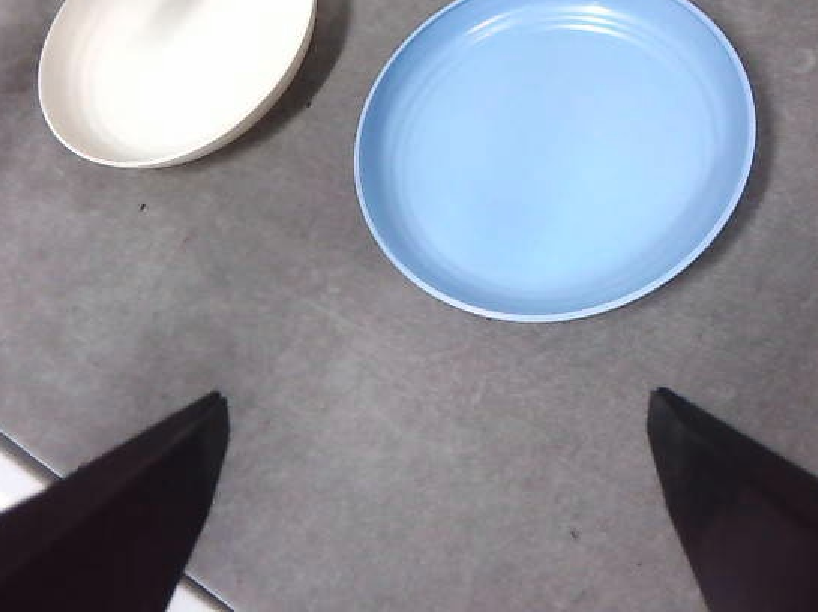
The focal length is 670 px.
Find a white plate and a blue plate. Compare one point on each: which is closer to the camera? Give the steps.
White plate: pixel (177, 41), depth ≈ 46.2 cm
Blue plate: pixel (557, 135), depth ≈ 36.4 cm
Compare the depths: 36.4 < 46.2
Closer: blue plate
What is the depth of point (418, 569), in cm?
30.9
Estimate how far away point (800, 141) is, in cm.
33.3
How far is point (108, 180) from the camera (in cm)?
44.3
